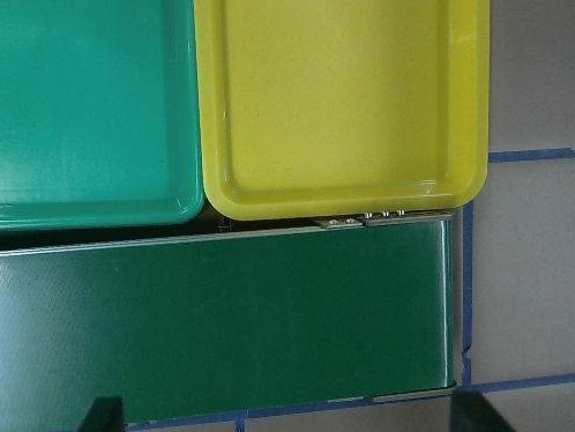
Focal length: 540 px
Q: How far must the fingertips go to be at the green tray at (45, 47)? Roughly is fine. Reply in plain English.
A: Something like 41cm.
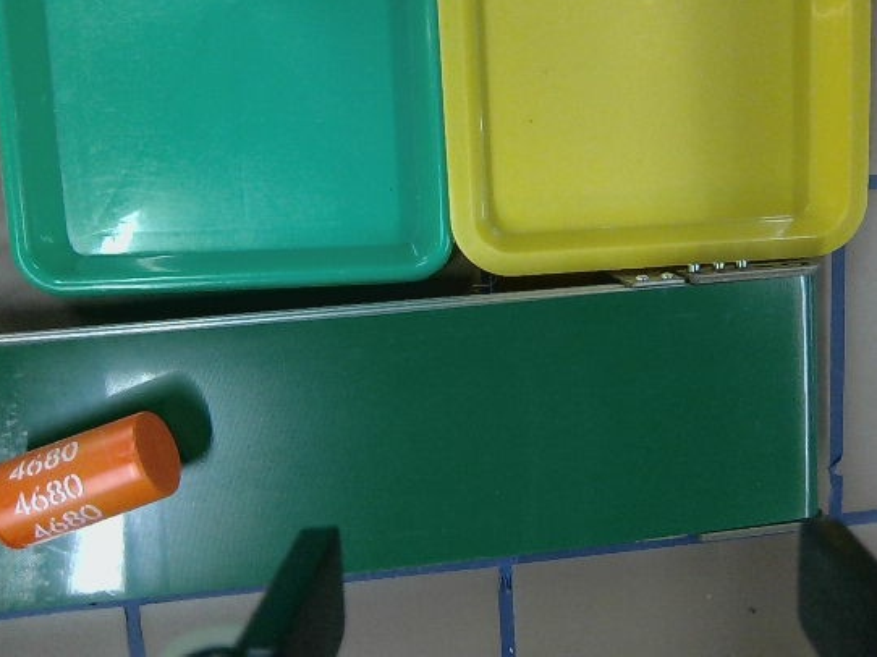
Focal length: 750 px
Q: How far must the fingertips go to be at the orange cylinder? Roughly is fine. Reply in plain English.
A: Something like 33cm.
